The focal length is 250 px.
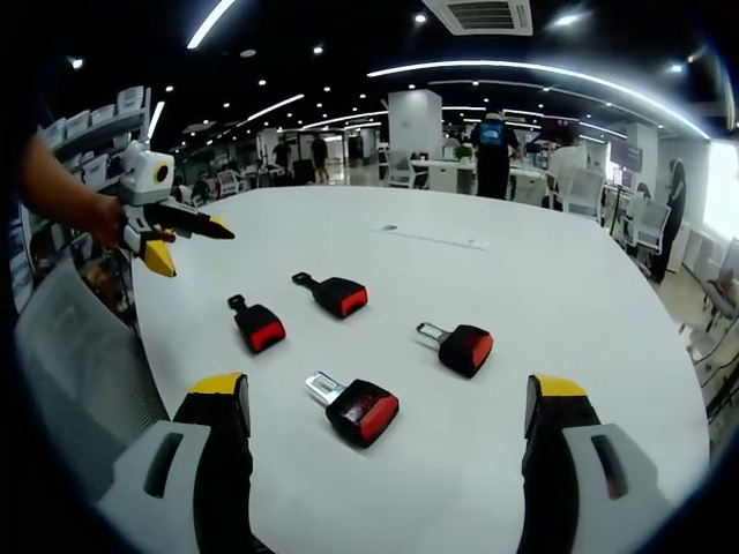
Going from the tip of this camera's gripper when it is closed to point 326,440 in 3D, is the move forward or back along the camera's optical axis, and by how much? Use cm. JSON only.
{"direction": "forward", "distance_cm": 4.5}

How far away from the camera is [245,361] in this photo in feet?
0.823

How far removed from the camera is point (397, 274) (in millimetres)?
430

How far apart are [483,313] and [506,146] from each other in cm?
268.7

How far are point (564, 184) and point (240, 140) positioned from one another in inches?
287.83

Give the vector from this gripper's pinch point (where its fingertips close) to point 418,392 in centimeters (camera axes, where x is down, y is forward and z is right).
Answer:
(5.7, 8.9, 3.6)

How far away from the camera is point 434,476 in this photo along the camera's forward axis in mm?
136

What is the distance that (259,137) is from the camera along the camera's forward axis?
17.481 ft

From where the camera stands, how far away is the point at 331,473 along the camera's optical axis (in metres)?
0.142

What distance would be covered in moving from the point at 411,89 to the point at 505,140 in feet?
10.668

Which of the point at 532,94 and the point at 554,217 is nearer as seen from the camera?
the point at 554,217

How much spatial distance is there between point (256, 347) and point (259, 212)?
0.895 meters

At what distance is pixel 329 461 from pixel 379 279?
11.82 inches

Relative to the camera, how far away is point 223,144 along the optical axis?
16.999ft

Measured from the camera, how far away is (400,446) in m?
0.165

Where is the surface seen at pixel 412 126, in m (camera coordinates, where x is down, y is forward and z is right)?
(-3.038, 4.448, 0.747)

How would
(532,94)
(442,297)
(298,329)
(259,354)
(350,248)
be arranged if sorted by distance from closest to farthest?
1. (259,354)
2. (298,329)
3. (442,297)
4. (350,248)
5. (532,94)

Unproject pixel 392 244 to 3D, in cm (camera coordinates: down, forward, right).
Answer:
(-6.2, 55.7, 3.4)

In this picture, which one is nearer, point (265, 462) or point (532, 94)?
point (265, 462)

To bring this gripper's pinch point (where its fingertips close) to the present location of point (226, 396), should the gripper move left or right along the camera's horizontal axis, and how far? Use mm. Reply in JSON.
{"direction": "left", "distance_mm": 67}

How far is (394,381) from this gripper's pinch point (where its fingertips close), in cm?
11.7

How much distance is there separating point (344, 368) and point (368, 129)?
6.574m

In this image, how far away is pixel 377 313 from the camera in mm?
332

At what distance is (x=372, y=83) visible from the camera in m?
4.410

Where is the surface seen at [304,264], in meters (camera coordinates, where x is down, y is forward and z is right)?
(-0.013, 0.482, -0.148)

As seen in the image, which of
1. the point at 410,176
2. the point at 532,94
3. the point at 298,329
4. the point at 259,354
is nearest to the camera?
the point at 259,354

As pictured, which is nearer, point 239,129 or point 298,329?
point 298,329
